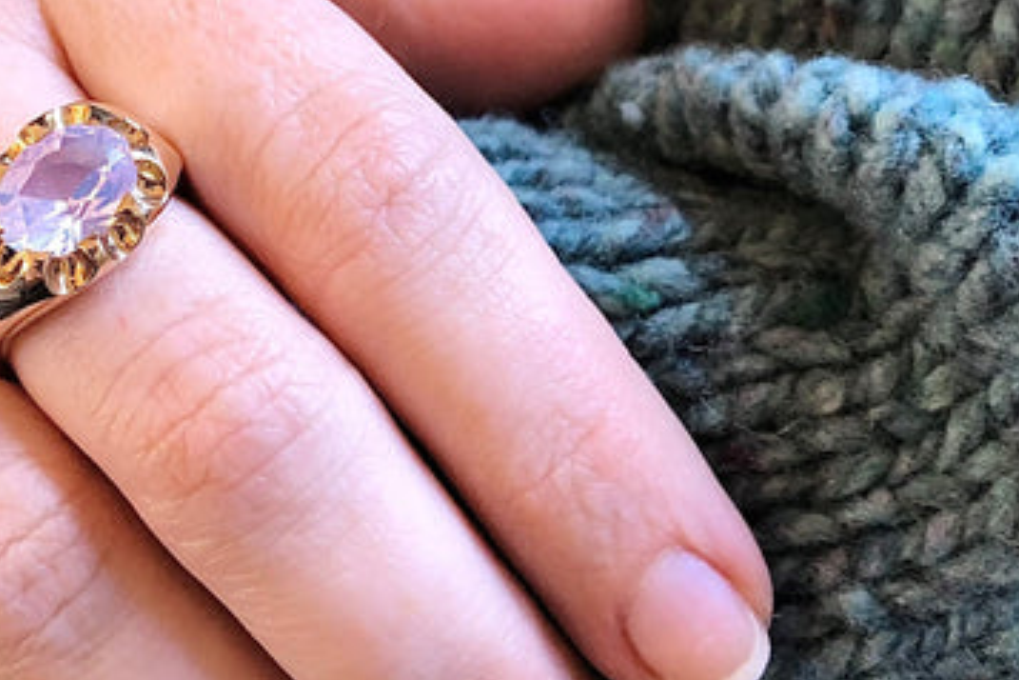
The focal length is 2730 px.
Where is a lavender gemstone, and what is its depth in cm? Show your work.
Location: (64, 190)
Endpoints: (4, 238), (124, 141)
Size in pixels = √((124 − 4)² + (238 − 141)²) = 154 px
Physical size ≈ 1.3 cm
Distance = focal length × physical size / size in pixels = 2730 × 1.3 / 154 = 23.0 cm
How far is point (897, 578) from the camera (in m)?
0.226
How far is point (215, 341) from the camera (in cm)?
22.5
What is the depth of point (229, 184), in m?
0.234
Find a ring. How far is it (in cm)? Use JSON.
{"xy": [55, 218], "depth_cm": 22.4}
